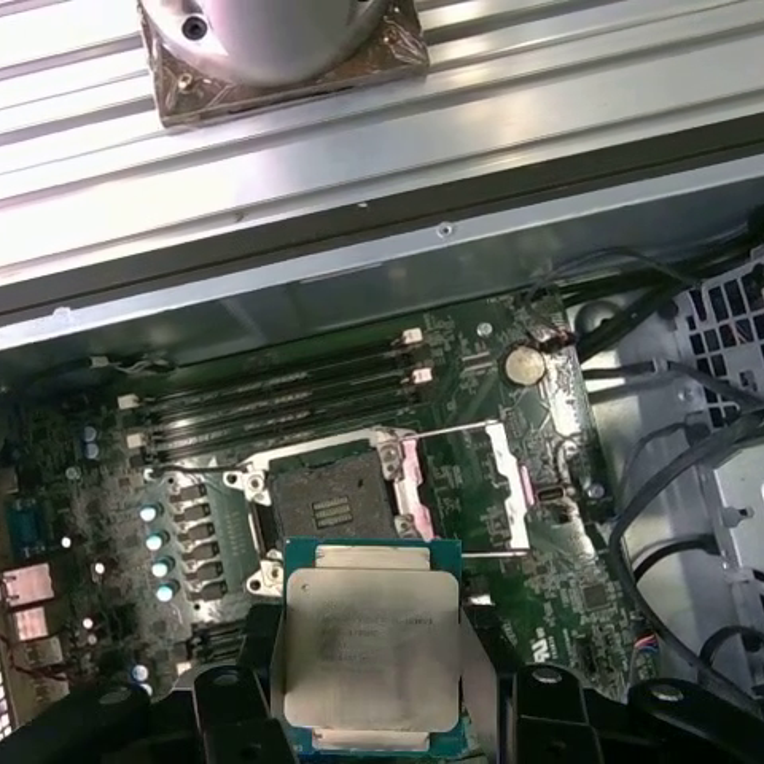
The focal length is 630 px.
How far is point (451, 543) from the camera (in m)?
0.167
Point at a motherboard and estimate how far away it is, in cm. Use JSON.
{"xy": [190, 521], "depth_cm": 32.6}
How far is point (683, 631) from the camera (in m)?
0.331
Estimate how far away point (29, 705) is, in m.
0.299
